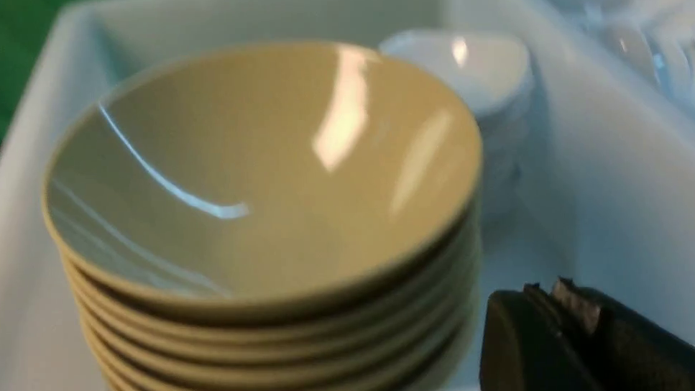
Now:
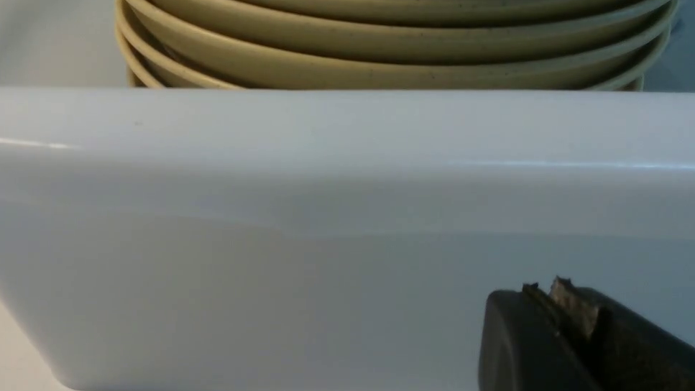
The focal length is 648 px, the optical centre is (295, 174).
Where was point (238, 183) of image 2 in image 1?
out of view
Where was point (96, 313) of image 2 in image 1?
out of view
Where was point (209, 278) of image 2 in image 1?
out of view
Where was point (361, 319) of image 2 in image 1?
out of view
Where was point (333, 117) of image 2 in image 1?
out of view
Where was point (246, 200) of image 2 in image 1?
out of view
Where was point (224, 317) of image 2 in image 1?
out of view
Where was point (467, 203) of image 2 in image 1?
out of view
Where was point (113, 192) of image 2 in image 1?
out of view
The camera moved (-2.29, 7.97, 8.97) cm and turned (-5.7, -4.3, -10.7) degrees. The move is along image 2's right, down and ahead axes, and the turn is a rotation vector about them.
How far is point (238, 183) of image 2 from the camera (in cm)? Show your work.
Match in image 1: out of view, so can't triangulate
Depth by eye ≈ 13.7 cm
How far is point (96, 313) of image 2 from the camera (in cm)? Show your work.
Match in image 1: out of view, so can't triangulate
Depth by eye ≈ 22.4 cm
